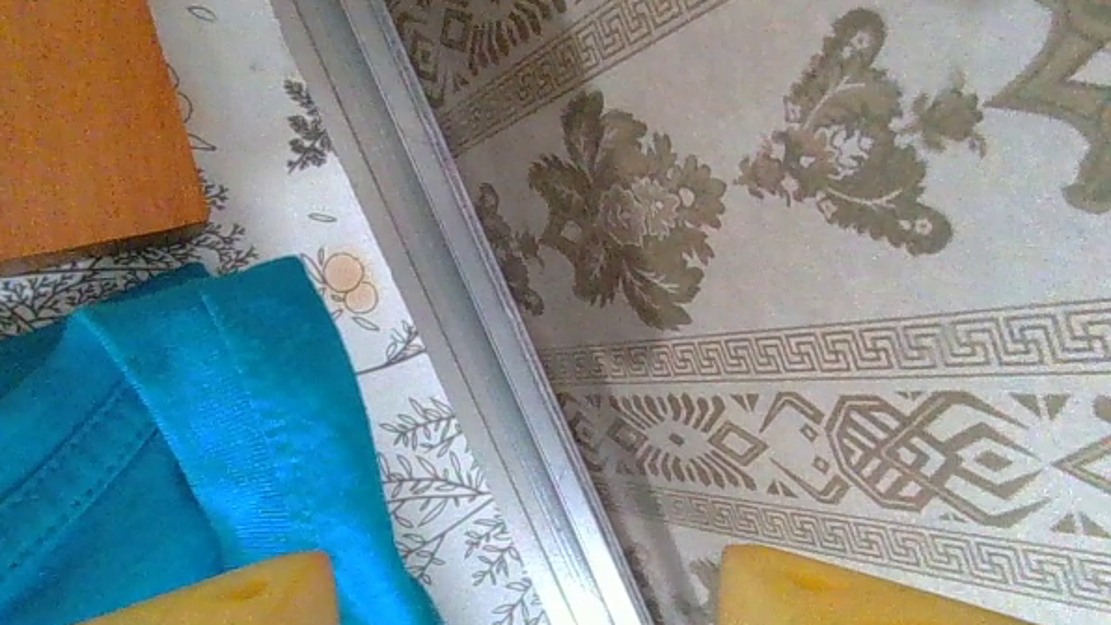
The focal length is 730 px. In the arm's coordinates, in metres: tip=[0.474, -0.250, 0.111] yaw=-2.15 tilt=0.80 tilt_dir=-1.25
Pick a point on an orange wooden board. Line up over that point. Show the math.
Orange wooden board: at (53, 140)
Spot straight below the gripper: (364, 533)
Gap right in the picture ≈ -0.058 m
Gap up in the picture ≈ 0.074 m
Picture right, in the arm's axes = (cos(yaw), sin(yaw)) = (cos(-2.15), sin(-2.15)) = (-0.547, -0.837)
Picture up, in the arm's axes = (-sin(yaw), cos(yaw)) = (0.837, -0.547)
Move = gap right * picture right + gap up * picture up = -0.058 * (-0.547, -0.837) + 0.074 * (0.837, -0.547) = (0.094, 0.008) m
New position = tip + move = (0.474, -0.250) + (0.094, 0.008) = (0.568, -0.242) m
Length of the move = sqrt(0.094^2 + 0.008^2) = 0.094 m
Lined up before moving (within 0.02 m)? 0.094 >= 0.02, so no
